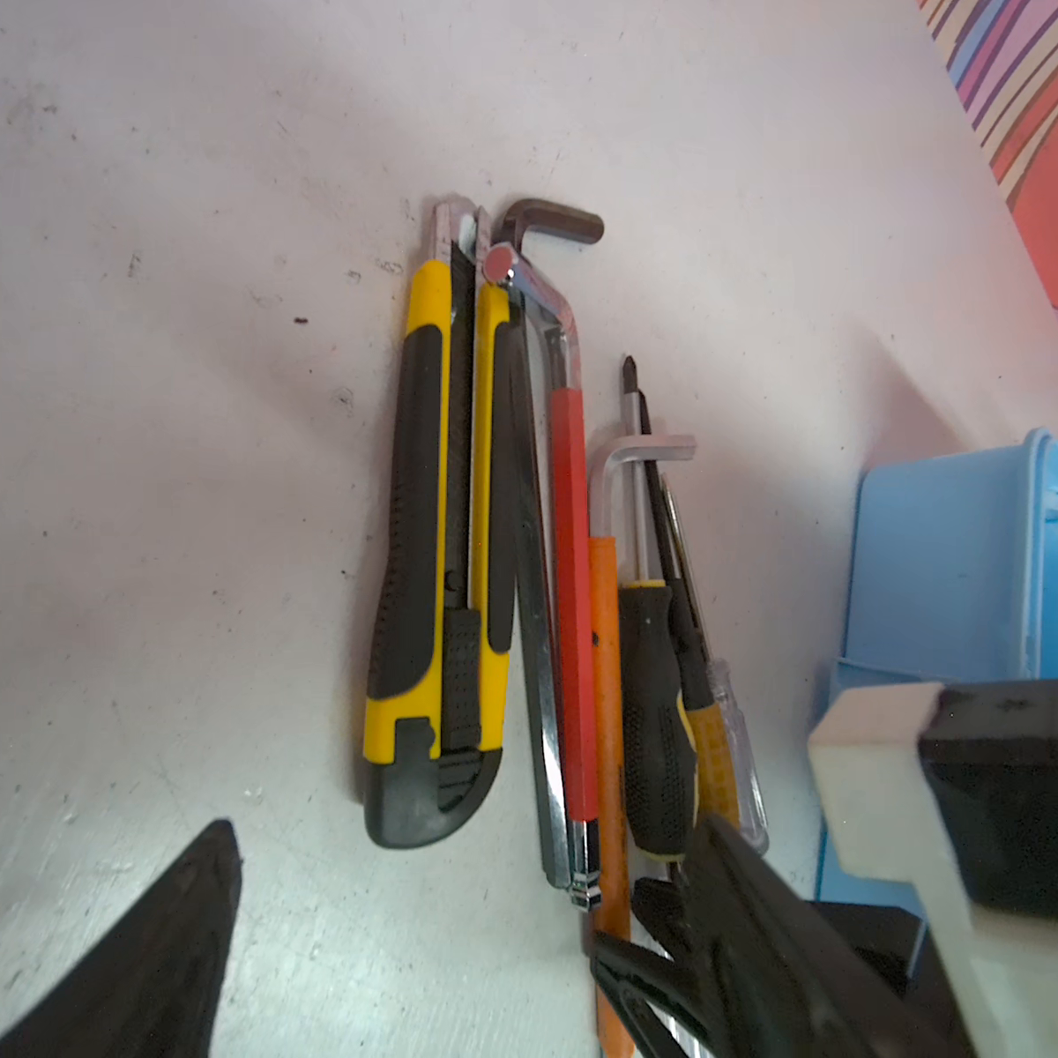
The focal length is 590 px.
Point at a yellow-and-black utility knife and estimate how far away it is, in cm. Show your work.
Pixel: (444, 611)
Edges: (422, 845), (480, 210)
Apparent span = √((480 − 422)² + (845 − 210)²) = 638 px
True span ≈ 16.4 cm
Distance from the camera = focal length × true span ÷ apparent span = 590 × 16.4 ÷ 638 = 15.2 cm
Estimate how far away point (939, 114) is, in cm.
40.1
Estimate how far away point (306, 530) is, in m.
0.150
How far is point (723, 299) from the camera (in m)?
0.253
